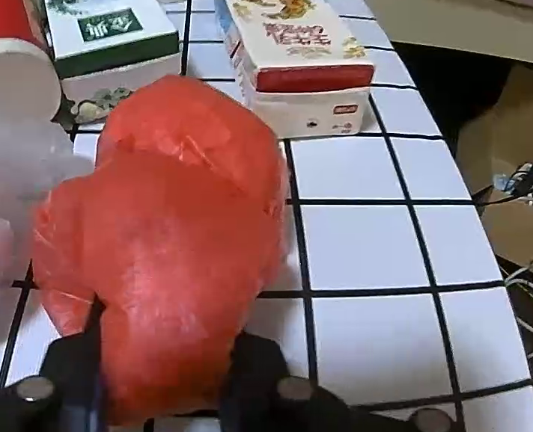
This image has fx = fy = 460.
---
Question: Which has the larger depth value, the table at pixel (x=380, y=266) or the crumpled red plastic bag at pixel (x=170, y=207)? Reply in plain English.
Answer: The table lies farther out.

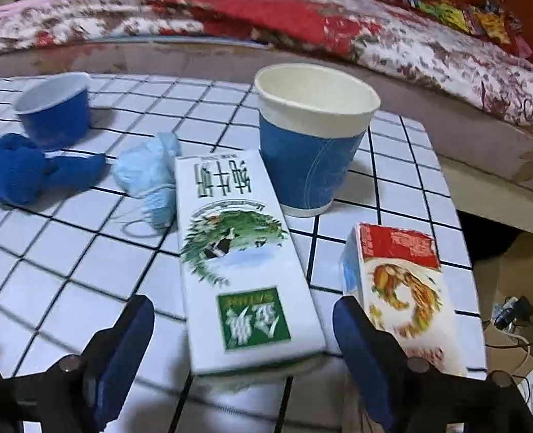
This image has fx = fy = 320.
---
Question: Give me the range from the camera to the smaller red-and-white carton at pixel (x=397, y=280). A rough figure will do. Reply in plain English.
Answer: Depth: 14 cm.

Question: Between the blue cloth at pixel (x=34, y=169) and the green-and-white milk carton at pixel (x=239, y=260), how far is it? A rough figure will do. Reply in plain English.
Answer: Roughly 17 cm.

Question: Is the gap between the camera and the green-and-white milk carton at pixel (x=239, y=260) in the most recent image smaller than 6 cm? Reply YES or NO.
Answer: NO

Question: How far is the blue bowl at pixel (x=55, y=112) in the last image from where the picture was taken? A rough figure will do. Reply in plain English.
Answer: 22 cm or so.

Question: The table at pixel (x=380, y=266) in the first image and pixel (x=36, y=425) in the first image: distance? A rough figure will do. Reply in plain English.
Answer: Estimated: 12 cm.

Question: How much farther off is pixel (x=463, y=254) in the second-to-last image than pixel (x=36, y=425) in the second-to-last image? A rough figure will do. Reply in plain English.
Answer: Pixel (x=463, y=254) in the second-to-last image sits 9 cm further back.

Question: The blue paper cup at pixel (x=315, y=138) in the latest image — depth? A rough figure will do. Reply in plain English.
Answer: It's about 16 cm away.

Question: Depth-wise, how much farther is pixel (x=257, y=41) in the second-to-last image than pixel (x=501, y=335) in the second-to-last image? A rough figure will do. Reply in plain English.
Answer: My estimate is 3 cm.

